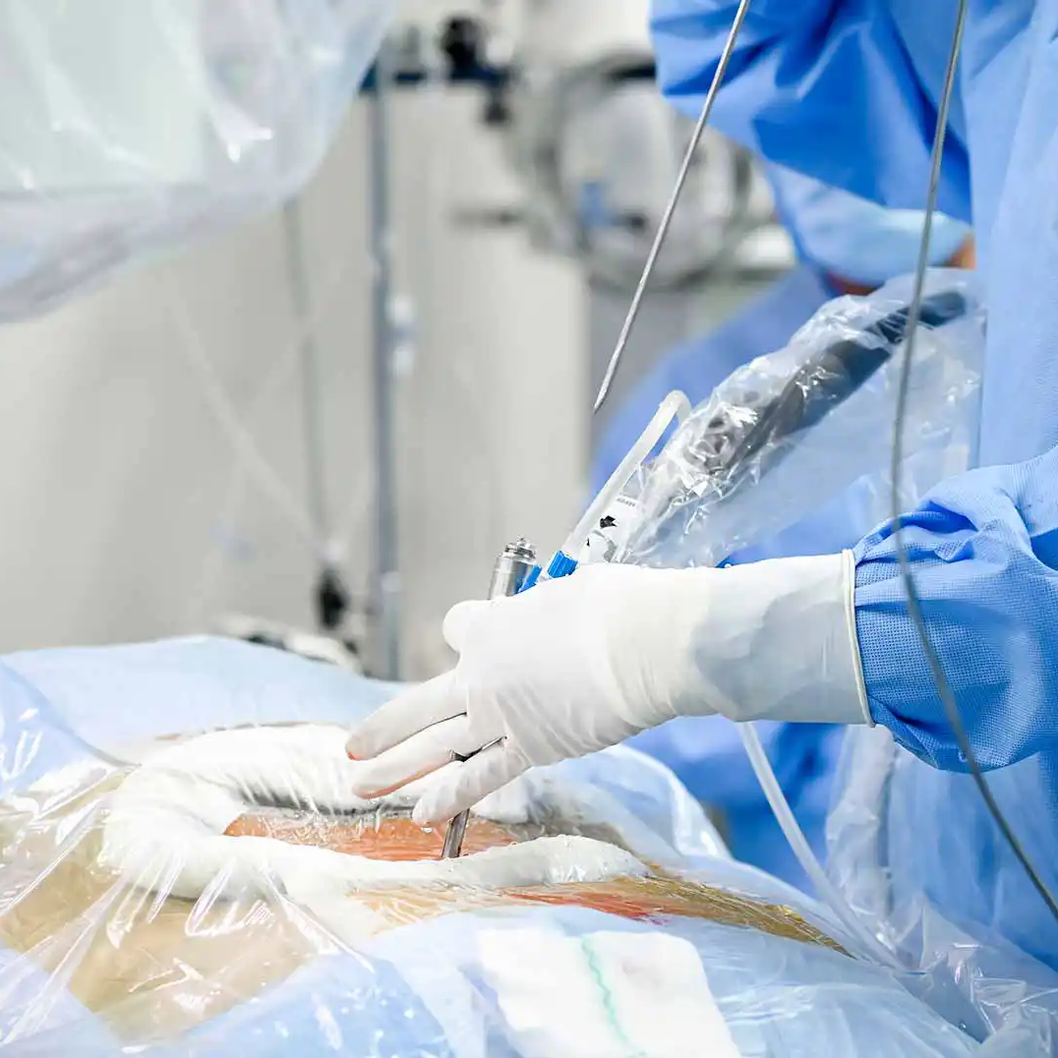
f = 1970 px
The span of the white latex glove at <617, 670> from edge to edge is 8.5 cm.
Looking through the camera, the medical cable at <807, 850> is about 115.5 cm away.
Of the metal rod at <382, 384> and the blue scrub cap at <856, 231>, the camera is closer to the blue scrub cap.
